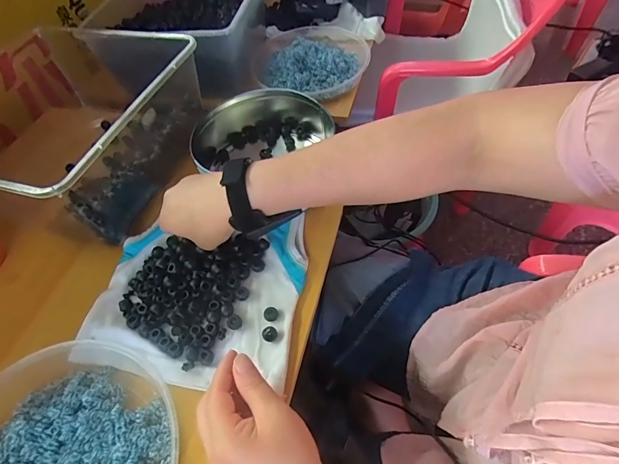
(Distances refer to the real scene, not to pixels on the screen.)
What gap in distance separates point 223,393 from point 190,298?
0.14 m

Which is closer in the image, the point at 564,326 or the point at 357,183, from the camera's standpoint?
the point at 564,326

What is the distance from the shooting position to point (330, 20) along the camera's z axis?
85.9cm

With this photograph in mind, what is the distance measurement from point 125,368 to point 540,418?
1.228 ft

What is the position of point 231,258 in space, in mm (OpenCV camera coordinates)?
(-95, 33, 466)

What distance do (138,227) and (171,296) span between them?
0.13 meters

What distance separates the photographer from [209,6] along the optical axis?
27.69 inches

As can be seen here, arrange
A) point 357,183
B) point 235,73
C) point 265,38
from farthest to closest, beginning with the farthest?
point 265,38 → point 235,73 → point 357,183

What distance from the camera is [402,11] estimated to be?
43.39 inches

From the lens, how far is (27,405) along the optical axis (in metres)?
0.38

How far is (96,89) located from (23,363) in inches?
26.27

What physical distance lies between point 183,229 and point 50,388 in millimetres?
210

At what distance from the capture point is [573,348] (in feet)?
0.82

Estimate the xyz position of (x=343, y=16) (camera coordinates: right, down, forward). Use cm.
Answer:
(7.8, -49.6, 87.4)

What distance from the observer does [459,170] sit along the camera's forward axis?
0.34 meters

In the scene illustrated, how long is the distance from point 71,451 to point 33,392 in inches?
3.44

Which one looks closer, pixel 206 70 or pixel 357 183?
pixel 357 183

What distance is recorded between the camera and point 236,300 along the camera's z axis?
433mm

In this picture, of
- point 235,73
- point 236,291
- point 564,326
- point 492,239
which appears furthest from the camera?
point 492,239

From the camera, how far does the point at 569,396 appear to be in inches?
9.53

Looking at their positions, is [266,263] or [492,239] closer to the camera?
[266,263]

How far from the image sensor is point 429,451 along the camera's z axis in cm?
42.3

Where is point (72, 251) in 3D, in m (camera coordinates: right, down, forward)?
(-0.321, 0.026, 0.516)
